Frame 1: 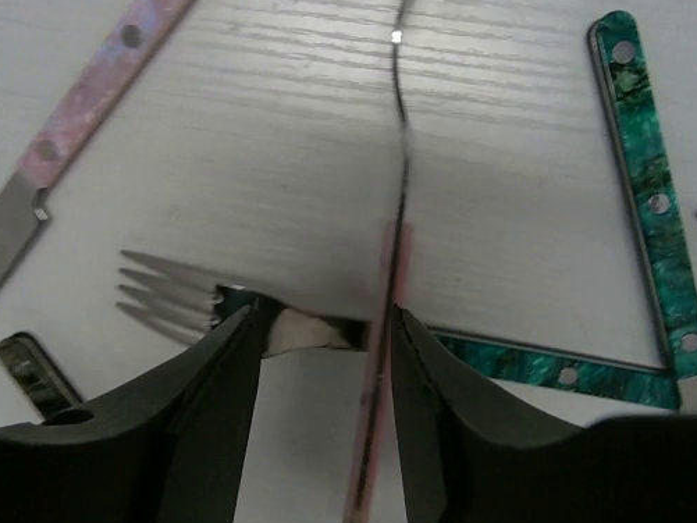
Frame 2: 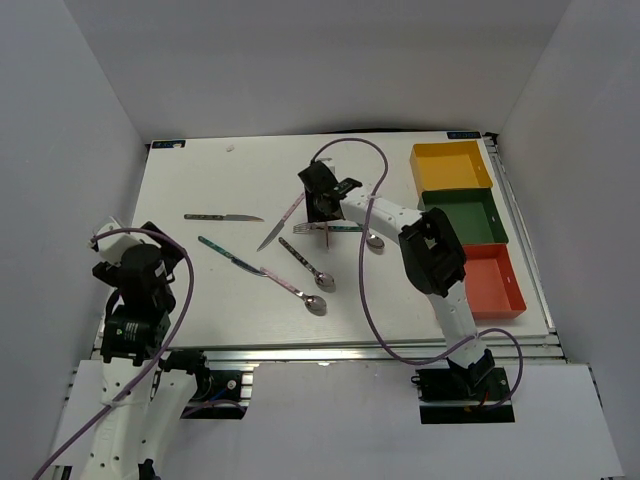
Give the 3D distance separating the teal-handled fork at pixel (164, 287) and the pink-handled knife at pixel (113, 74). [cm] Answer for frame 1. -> 7.3
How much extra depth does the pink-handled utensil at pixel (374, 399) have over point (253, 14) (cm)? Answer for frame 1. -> 2.7
